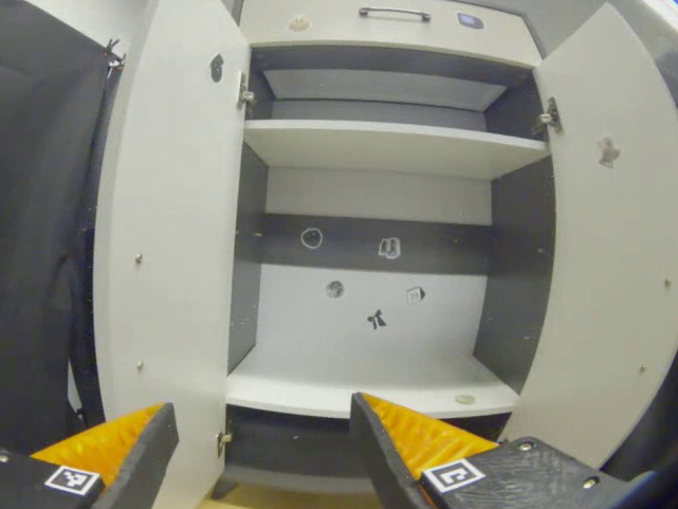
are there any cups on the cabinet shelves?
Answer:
no, no cups there
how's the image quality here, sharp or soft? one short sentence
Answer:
It's a bit soft and grainy, with wide-angle distortion bending the straight edges.
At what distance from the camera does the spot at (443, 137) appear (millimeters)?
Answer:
478 millimeters
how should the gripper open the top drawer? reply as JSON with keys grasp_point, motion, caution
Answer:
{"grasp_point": "middle of the metal bar handle", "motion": "pull straight out toward the camera", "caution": "keep clear of the open doors on both sides"}
